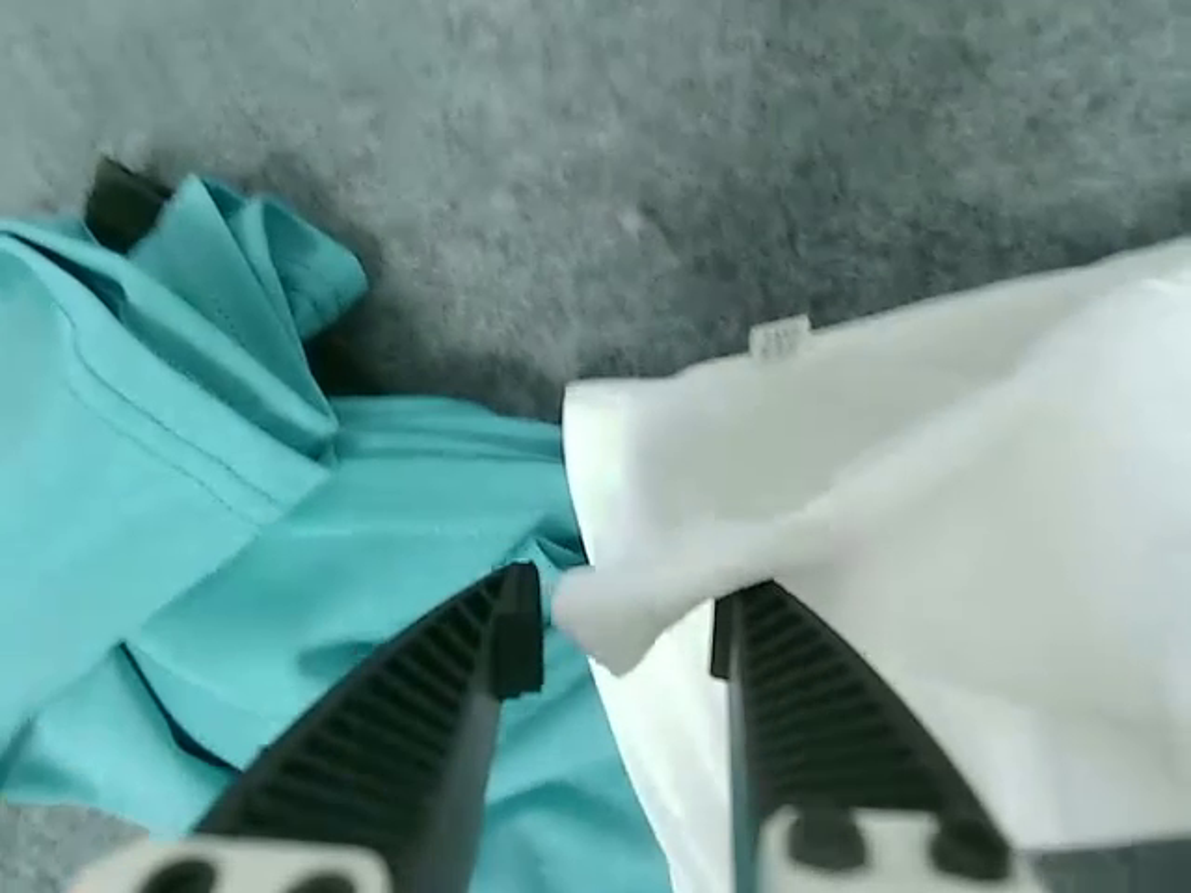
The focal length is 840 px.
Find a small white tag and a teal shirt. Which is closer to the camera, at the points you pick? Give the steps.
Small white tag: at (778, 339), depth ≈ 21.0 cm
Teal shirt: at (229, 529), depth ≈ 18.3 cm
Compare the depths: 18.3 < 21.0
Closer to the camera: teal shirt
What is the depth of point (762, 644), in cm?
11.0
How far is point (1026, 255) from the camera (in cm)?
20.8
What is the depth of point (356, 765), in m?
0.09
